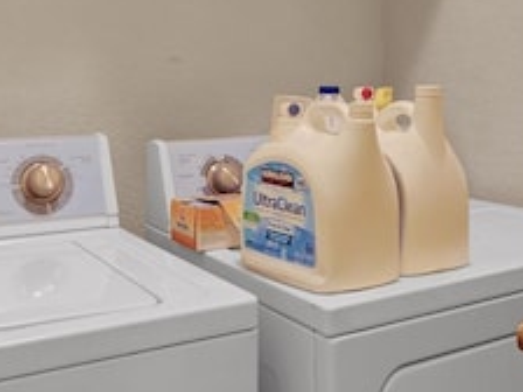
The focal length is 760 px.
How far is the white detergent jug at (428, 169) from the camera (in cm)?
137.5
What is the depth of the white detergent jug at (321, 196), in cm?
128.3
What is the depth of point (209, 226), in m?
1.542
